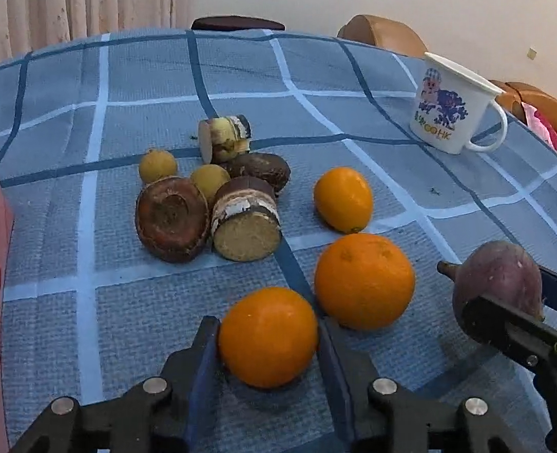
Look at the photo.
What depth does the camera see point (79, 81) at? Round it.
27 cm.
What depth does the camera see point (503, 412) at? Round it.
11 cm.
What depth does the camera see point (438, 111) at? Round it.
29 cm.
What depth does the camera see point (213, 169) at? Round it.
18 cm.
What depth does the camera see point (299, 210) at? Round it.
20 cm.
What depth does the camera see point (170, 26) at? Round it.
183 cm.
